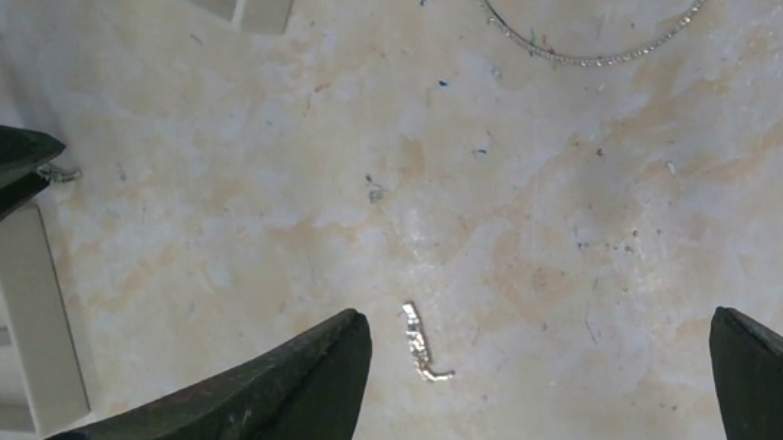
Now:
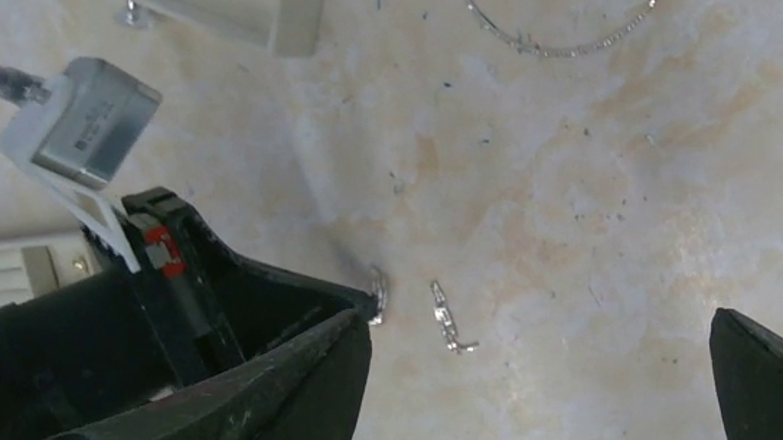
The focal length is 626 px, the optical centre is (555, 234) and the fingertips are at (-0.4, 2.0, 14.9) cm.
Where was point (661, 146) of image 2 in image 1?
[682, 176]
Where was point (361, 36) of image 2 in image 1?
[343, 17]
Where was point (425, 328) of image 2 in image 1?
[394, 351]
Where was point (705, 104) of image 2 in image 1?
[736, 135]
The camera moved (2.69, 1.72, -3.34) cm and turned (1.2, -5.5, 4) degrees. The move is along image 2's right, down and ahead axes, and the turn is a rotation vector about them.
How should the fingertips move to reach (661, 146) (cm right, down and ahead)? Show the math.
Same point in image 1: (682, 176)
Lens distortion: small
With the camera's turn undone = (682, 176) rotated by (-1.2, 5.5, -4) degrees = (742, 177)
Disparity in x = 742 - 661 = 81 px
Pixels from centre = 742 - 555 = 187 px
Depth = (focal length · move right - pixels from centre · move ahead) / disparity = (626 · 2.69 - 187 · (-3.34)) / 81 = (1683.94 - (-624.58)) / 81 = 2308.52 / 81 = 28.5 cm
Right of the camera = (x - centre x) · depth / focal length = (661 - 555) · 28.5 / 626 = 4.8 cm
Down from the camera = (y - centre y) · depth / focal length = (146 - 234) · 28.5 / 626 = -4.0 cm
Offset = (right, down, depth) - fingertips = (4.8, -4.0, 28.5) - (-0.4, 2.0, 14.9) = (5.2, -6.0, 13.6) cm
Between the fingers? no
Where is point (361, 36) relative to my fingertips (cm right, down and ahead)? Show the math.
Same point in image 1: (343, 17)
Lens distortion: small
With the camera's turn undone = (343, 17) rotated by (-1.2, 5.5, -4) degrees = (396, 50)
Disparity in x = 396 - 361 = 35 px
Pixels from centre = 396 - 555 = -159 px
Depth = (focal length · move right - pixels from centre · move ahead) / disparity = (626 · 2.69 - (-159) · (-3.34)) / 35 = (1683.94 - 531.06) / 35 = 1152.88 / 35 = 32.9 cm
Right of the camera = (x - centre x) · depth / focal length = (361 - 555) · 32.9 / 626 = -10.2 cm
Down from the camera = (y - centre y) · depth / focal length = (36 - 234) · 32.9 / 626 = -10.4 cm
Offset = (right, down, depth) - fingertips = (-10.2, -10.4, 32.9) - (-0.4, 2.0, 14.9) = (-9.8, -12.4, 18.0) cm
Between the fingers? no
